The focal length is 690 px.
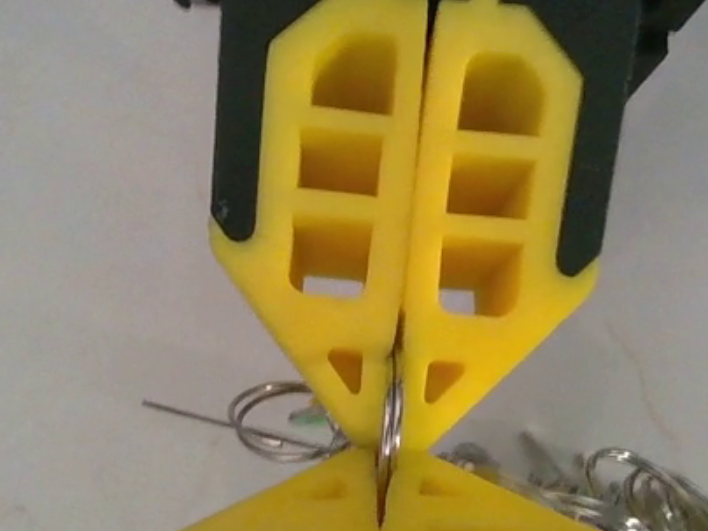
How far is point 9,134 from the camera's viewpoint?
0.395 meters

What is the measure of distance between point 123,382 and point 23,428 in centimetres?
5.3

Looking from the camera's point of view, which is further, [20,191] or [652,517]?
[20,191]

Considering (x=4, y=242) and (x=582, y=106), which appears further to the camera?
(x=4, y=242)

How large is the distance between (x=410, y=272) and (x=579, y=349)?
198 millimetres

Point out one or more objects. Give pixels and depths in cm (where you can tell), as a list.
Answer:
- keys (638, 503): 23.8 cm
- thin keyring (386, 428)

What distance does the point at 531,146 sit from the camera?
8.7cm

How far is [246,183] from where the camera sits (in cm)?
8.9

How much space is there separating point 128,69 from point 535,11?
34.7 centimetres

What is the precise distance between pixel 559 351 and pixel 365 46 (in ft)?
0.680

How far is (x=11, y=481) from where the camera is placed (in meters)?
0.318

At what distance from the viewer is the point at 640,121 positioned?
292 mm

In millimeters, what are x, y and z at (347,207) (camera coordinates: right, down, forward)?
(-1, -7, 89)

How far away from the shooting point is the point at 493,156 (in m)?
0.088

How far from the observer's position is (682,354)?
25.6 cm

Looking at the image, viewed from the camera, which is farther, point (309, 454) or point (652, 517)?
point (309, 454)

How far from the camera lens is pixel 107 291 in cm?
33.9

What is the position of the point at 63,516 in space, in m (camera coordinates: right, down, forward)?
(-0.125, 0.108, 0.305)
